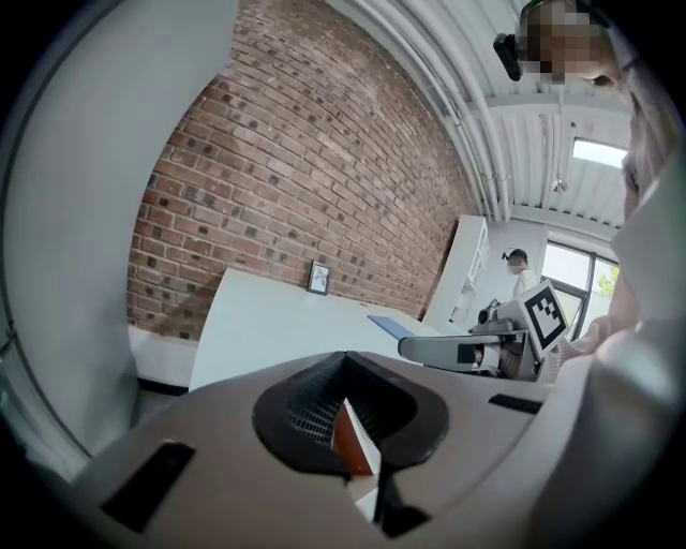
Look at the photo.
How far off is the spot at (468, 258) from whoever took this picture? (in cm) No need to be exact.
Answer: Roughly 133 cm
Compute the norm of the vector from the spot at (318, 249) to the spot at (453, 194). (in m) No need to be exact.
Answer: Roughly 1.56 m
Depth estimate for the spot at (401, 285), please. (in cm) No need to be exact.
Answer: Roughly 126 cm
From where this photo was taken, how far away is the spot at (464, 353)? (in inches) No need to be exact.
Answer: Roughly 5 in
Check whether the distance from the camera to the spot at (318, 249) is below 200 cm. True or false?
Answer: True
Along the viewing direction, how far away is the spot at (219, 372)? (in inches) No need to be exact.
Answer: Roughly 7 in
